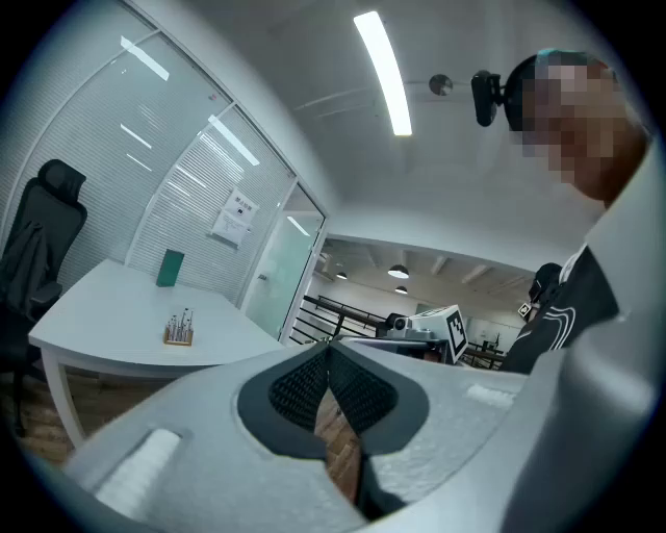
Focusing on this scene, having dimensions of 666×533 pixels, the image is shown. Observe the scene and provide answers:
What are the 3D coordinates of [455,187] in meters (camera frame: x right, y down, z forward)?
(2.086, -1.295, 2.084)

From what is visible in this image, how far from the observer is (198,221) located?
41.96 inches

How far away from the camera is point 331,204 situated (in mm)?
2680

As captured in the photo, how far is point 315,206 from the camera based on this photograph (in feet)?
8.05

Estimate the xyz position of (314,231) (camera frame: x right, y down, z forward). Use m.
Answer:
(-0.276, -0.565, 2.628)

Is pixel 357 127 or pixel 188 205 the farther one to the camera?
pixel 357 127

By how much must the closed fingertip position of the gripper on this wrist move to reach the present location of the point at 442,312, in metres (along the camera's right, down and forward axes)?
(0.132, 0.007, 0.059)

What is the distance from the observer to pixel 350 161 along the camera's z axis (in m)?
2.59

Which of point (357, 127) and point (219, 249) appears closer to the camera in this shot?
point (219, 249)

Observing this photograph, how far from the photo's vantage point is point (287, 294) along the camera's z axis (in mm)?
2395

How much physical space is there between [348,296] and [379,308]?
1330mm

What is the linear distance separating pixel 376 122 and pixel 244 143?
1.83 meters

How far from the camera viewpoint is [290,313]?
7.816 ft

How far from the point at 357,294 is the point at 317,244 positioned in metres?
4.13

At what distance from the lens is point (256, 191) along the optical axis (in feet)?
4.87

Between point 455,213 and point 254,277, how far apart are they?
2909mm

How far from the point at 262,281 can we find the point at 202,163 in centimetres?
151.0

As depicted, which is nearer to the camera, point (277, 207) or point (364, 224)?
point (277, 207)

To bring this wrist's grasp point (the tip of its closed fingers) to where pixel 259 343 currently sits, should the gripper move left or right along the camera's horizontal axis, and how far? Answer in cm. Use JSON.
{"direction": "left", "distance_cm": 39.1}

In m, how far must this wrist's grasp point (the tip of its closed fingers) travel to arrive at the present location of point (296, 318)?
2.60

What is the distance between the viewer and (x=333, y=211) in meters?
2.78

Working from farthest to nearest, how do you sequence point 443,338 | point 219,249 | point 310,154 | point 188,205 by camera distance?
point 310,154, point 219,249, point 188,205, point 443,338

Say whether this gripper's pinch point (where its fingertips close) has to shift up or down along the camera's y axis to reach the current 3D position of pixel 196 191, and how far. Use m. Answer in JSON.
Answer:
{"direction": "up", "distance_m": 0.661}

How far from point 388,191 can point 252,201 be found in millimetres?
2277

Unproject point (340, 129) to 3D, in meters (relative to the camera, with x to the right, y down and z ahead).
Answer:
(0.155, -2.152, 2.045)

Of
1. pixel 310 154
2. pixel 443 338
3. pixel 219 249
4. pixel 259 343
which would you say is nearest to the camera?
pixel 443 338

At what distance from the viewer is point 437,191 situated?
7.227 ft
